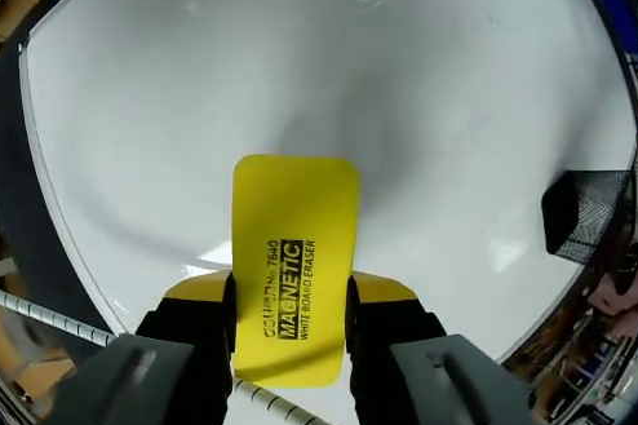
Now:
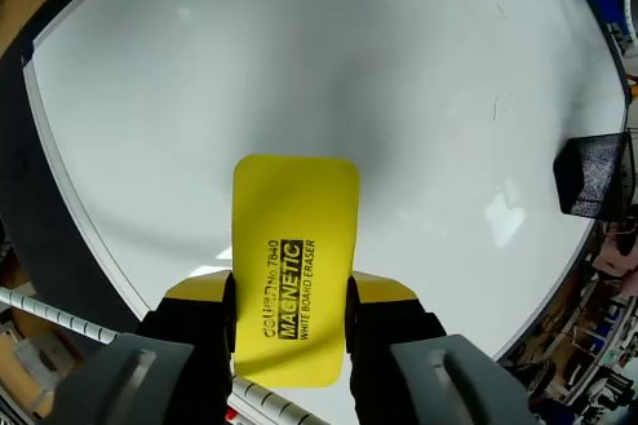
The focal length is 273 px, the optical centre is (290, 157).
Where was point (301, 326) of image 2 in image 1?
moved
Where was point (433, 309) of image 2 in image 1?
hidden
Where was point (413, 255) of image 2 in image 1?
hidden
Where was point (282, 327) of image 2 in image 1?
moved
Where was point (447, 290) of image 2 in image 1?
hidden
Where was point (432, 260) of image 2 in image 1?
hidden
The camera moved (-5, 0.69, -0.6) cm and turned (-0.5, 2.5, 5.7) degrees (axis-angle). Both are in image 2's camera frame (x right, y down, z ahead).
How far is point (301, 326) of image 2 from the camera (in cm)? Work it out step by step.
Same point in image 1: it moved, so can't triangulate
Estimated depth ≈ 8.6 cm
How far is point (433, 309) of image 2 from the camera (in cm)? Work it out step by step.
Same point in image 1: hidden, so can't triangulate
Estimated depth ≈ 18.1 cm
